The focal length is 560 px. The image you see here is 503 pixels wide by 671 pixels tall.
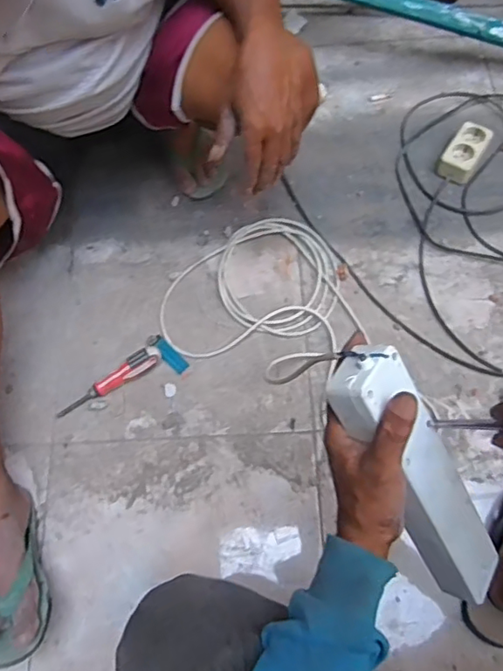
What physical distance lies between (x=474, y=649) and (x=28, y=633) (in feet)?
1.830

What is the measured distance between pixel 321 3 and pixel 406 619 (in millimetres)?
1161

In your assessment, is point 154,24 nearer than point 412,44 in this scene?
Yes

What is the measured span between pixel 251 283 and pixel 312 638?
24.36 inches

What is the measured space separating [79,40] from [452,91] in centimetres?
72.9

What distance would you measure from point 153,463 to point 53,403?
0.611ft

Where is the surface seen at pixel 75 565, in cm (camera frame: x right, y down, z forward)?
(-24.5, 32.0, 78.1)

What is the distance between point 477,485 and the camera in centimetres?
80.9

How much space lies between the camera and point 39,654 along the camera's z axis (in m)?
0.742

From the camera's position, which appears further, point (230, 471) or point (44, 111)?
point (230, 471)

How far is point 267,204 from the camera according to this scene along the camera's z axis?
99.7 cm

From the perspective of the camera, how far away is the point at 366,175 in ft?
3.305

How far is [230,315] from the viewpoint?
912 millimetres

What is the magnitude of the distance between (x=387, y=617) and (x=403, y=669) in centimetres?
6.1

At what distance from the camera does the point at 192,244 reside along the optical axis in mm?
975

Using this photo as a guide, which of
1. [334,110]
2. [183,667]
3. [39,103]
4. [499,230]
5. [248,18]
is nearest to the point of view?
[183,667]

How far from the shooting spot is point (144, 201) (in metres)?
0.999

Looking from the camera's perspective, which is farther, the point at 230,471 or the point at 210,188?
the point at 210,188

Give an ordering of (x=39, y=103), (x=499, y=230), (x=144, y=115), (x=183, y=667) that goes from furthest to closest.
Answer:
(x=499, y=230), (x=144, y=115), (x=39, y=103), (x=183, y=667)

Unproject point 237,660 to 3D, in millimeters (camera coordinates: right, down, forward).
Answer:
(-10, 238, 415)

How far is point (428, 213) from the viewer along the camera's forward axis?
3.185 feet

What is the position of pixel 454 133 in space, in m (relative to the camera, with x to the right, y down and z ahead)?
(0.368, -0.367, 1.012)

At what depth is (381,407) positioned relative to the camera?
1.315ft
